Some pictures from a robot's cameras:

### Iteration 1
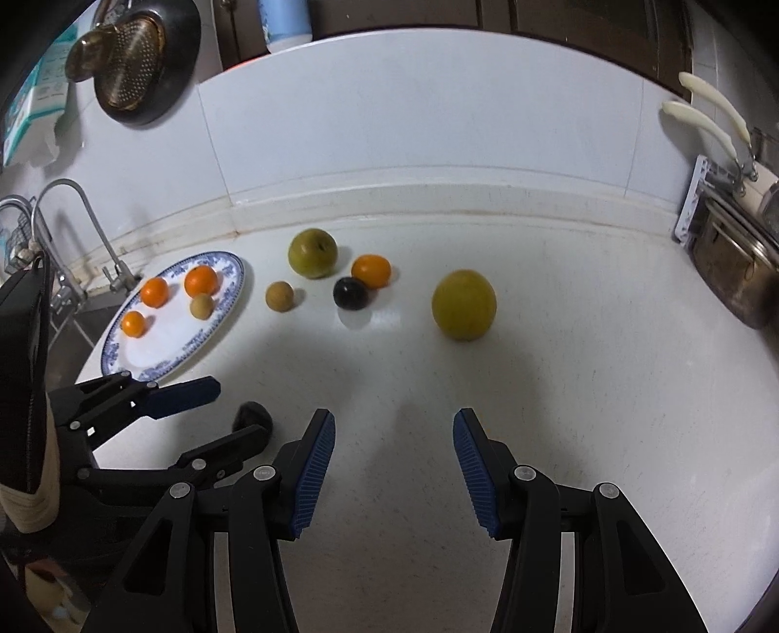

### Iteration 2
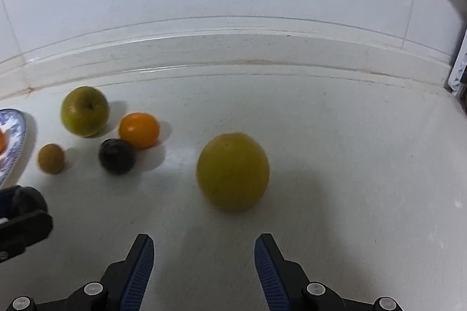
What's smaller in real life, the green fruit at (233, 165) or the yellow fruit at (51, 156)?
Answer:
yellow fruit
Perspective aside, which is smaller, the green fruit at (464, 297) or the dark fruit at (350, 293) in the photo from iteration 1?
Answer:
dark fruit
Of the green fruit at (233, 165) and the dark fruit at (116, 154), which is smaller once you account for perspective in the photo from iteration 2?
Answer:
dark fruit
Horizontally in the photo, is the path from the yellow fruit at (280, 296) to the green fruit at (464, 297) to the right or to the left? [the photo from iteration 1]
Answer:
right
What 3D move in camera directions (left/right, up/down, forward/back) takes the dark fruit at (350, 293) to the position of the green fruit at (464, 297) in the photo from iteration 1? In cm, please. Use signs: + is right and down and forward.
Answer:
+8.2, +0.9, -4.5
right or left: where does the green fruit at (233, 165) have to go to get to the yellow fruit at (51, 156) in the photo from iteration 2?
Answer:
left
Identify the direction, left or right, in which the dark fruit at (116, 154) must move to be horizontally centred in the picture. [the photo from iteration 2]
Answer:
right
